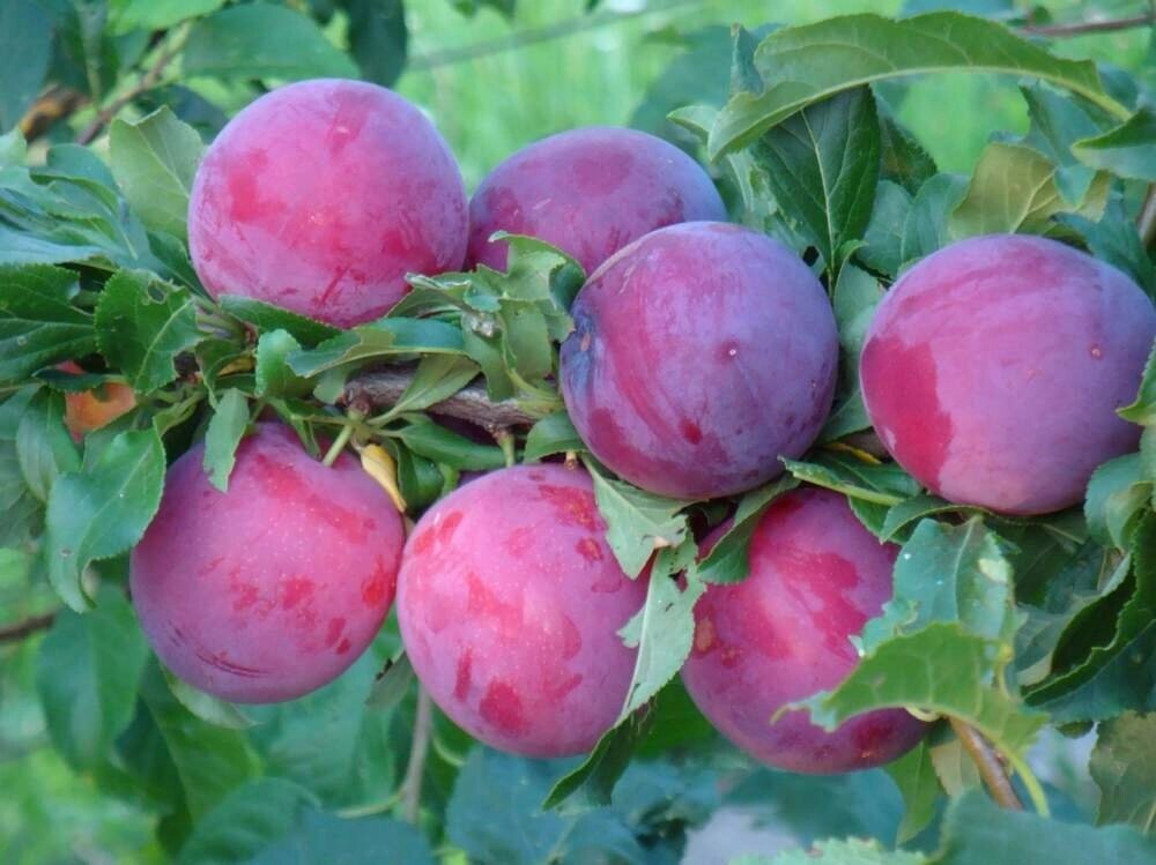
the ripe fruit at pixel (520, 610) real width: 2 inches.
